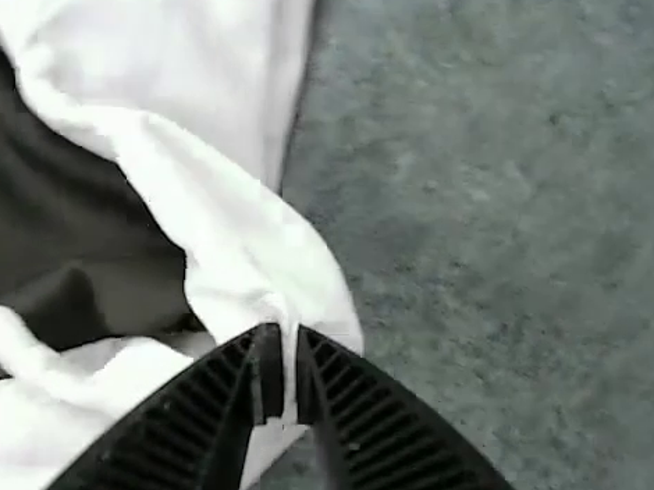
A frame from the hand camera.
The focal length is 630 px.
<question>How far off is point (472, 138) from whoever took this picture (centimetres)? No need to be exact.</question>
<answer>Approximately 22 cm.</answer>
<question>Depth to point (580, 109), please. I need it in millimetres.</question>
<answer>Approximately 221 mm.</answer>
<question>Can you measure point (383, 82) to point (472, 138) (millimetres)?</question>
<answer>Approximately 36 mm.</answer>
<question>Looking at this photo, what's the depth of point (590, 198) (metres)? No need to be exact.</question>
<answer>Approximately 0.22 m.</answer>
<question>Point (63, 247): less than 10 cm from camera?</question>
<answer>No.</answer>
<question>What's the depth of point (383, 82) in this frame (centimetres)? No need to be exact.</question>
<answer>Approximately 21 cm.</answer>
